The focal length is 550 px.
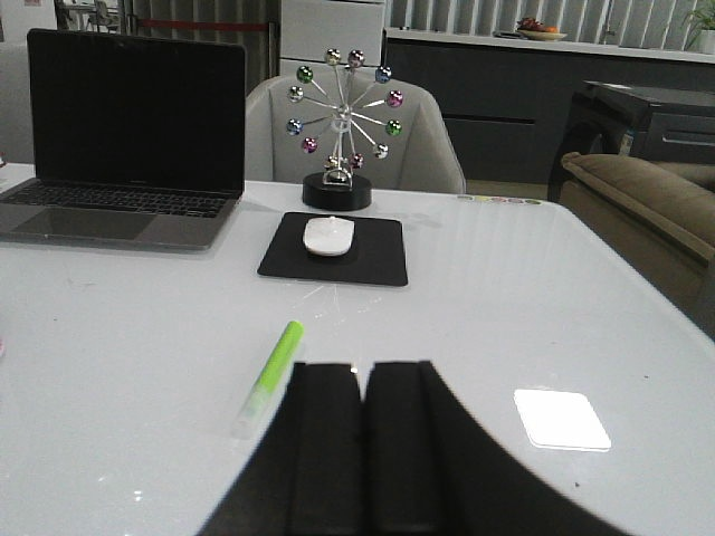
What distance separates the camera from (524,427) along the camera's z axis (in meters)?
0.398

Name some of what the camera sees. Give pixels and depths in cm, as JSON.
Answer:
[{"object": "green highlighter", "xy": [270, 372], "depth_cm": 41.8}]

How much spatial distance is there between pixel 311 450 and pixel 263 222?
657 millimetres

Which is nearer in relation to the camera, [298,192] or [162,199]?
[162,199]

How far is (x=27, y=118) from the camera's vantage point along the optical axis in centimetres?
113.3

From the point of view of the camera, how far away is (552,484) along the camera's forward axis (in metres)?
0.350

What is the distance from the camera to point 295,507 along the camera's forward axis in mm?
77

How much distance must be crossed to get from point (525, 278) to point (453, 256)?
91 millimetres

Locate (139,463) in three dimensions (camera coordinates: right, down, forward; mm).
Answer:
(-132, 128, 341)

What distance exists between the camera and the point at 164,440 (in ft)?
1.182

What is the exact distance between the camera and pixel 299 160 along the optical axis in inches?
42.04

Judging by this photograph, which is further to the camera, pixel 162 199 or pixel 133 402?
pixel 162 199

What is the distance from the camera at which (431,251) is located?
0.682m

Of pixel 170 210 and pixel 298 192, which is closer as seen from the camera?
pixel 170 210

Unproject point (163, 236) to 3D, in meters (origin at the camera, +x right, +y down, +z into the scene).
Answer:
(-0.221, -0.022, 0.642)

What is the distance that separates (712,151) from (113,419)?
1.847m

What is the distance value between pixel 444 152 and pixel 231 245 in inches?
18.61

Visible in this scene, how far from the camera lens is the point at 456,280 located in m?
0.610
